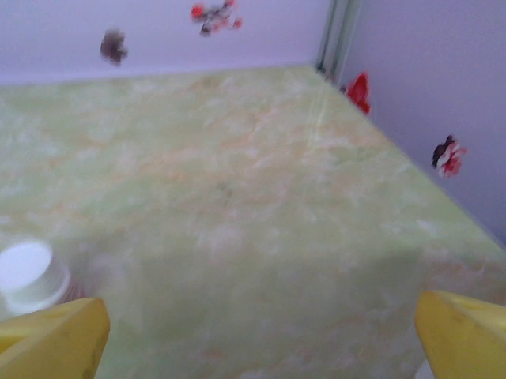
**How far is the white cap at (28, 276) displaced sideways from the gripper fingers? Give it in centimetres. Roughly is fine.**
10 centimetres left, more or less.

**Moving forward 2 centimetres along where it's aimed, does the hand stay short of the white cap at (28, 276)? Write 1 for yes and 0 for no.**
1

